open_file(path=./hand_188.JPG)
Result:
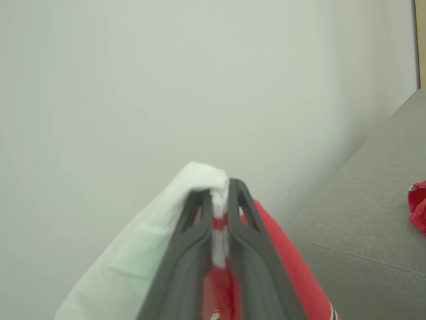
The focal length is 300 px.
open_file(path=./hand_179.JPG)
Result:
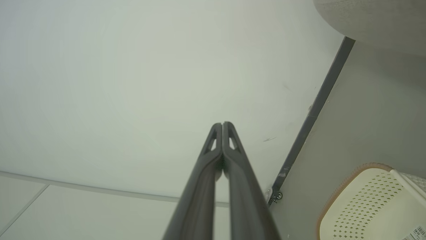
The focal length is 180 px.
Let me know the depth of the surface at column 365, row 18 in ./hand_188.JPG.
around 130.3 cm
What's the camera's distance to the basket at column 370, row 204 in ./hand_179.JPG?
around 44.1 cm
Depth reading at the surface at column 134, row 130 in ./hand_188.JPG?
around 68.4 cm
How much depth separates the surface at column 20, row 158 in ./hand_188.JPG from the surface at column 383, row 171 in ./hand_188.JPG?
around 15.2 cm
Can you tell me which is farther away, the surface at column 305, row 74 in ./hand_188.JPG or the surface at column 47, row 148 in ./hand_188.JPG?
the surface at column 305, row 74 in ./hand_188.JPG
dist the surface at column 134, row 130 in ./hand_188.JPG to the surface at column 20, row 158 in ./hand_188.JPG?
around 23.1 cm
